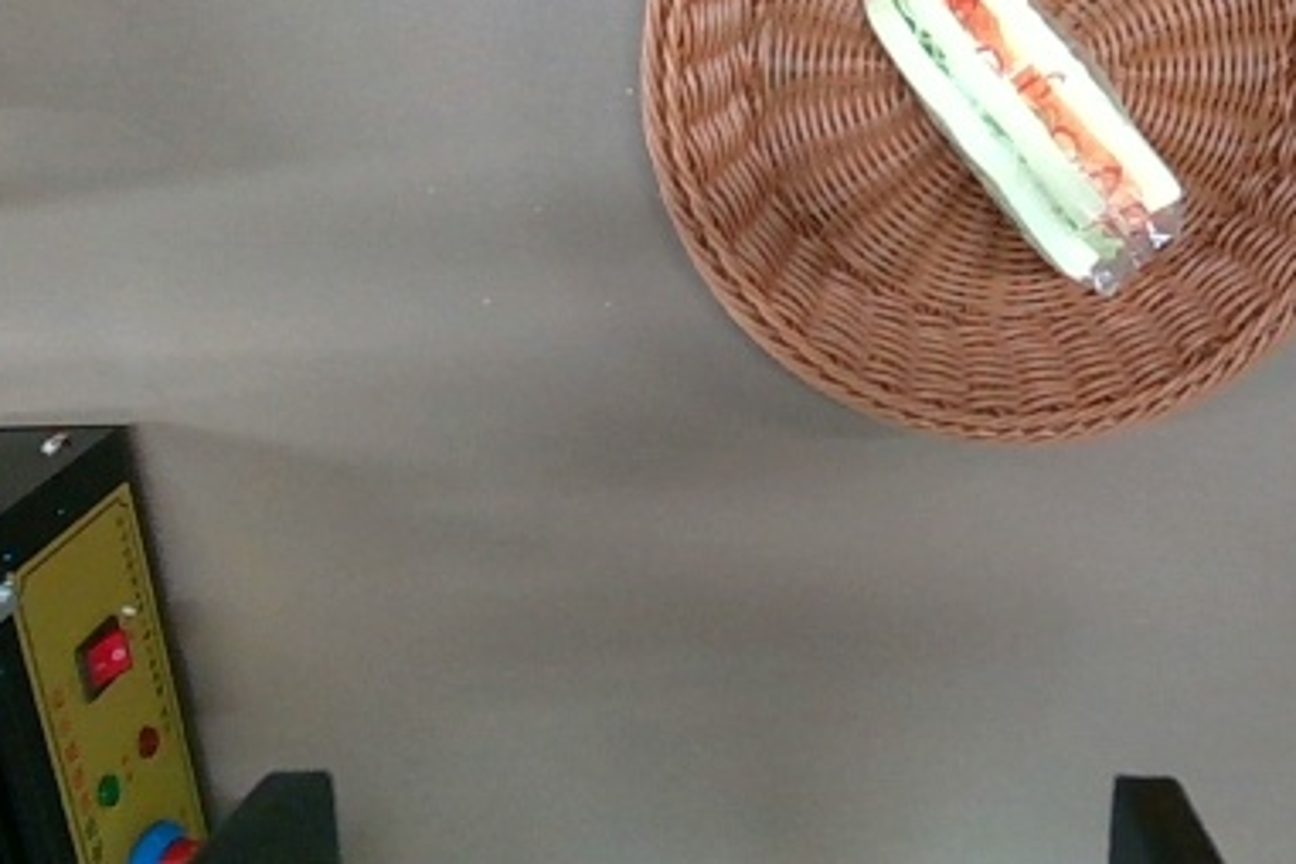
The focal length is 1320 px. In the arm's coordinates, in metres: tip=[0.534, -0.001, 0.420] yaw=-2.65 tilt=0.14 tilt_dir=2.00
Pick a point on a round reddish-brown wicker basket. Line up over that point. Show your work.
Round reddish-brown wicker basket: at (756, 192)
Going straight down, the gripper lands at: (804, 209)
Offset right in the picture ≈ -0.019 m
Offset up in the picture ≈ 0.009 m
Picture right, in the arm's axes = (cos(yaw), sin(yaw)) = (cos(-2.65), sin(-2.65)) = (-0.882, -0.472)
Picture up, in the arm's axes = (-sin(yaw), cos(yaw)) = (0.472, -0.882)
Move = offset right × picture right + offset up × picture up = -0.019 × (-0.882, -0.472) + 0.009 × (0.472, -0.882) = (0.021, 0.001) m
New position = tip + move = (0.534, -0.001) + (0.021, 0.001) = (0.555, 0.000) m
Length of the move = √(0.021² + 0.001²) = 0.021 m
Lined up before moving (within 0.02 m)? 0.021 ≥ 0.02, so no
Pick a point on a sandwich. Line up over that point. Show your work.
Sandwich: at (1022, 103)
Going straight down, the gripper lands at: (804, 209)
Offset right in the picture ≈ 0.079 m
Offset up in the picture ≈ 0.051 m
Picture right, in the arm's axes = (cos(yaw), sin(yaw)) = (cos(-2.65), sin(-2.65)) = (-0.882, -0.472)
Picture up, in the arm's axes = (-sin(yaw), cos(yaw)) = (0.472, -0.882)
Move = offset right × picture right + offset up × picture up = 0.079 × (-0.882, -0.472) + 0.051 × (0.472, -0.882) = (-0.046, -0.082) m
New position = tip + move = (0.534, -0.001) + (-0.046, -0.082) = (0.488, -0.083) m
Length of the move = √((-0.046)² + (-0.082)²) = 0.094 m
Lined up before moving (within 0.02 m)? 0.094 ≥ 0.02, so no
